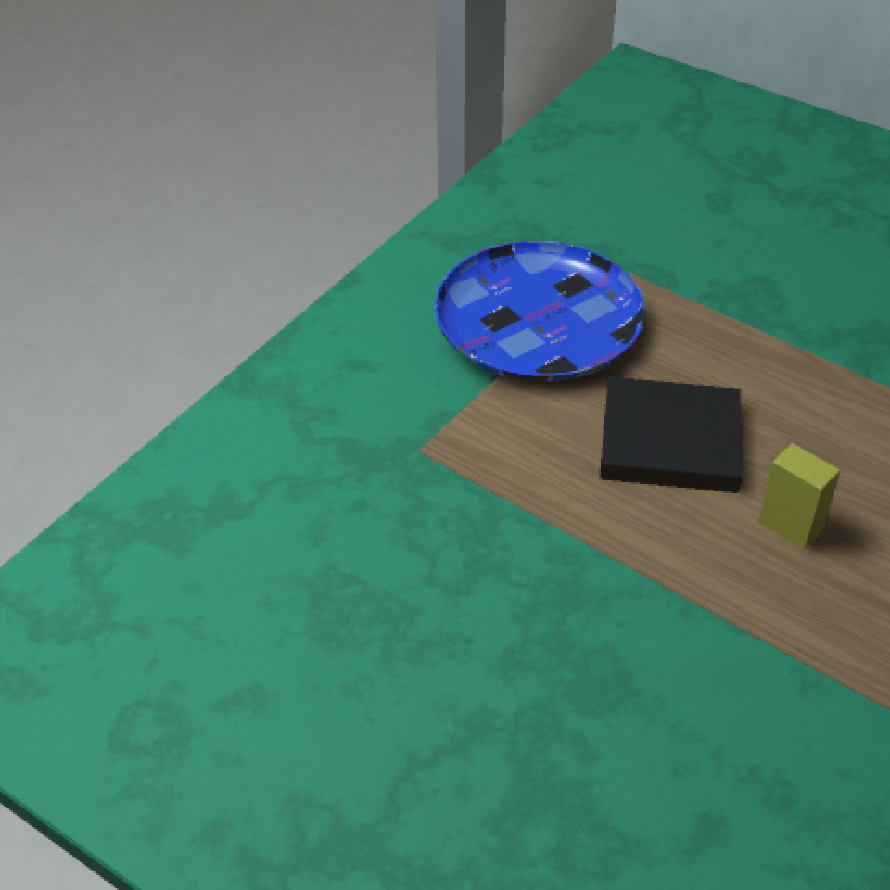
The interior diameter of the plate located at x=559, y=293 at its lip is 19.0 centimeters.
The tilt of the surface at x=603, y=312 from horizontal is 0 degrees.
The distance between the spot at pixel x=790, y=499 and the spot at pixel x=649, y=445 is 13.1 centimeters.
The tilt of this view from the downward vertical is 44 degrees.
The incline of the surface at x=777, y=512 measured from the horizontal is 90 degrees.
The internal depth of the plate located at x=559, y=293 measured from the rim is 1.9 centimeters.
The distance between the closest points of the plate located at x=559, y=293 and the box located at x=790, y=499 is 19.6 centimeters.
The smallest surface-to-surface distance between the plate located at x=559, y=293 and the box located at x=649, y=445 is 1.3 centimeters.
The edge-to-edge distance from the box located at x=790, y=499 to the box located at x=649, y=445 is 2.9 centimeters.
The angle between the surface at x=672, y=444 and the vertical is 90 degrees.
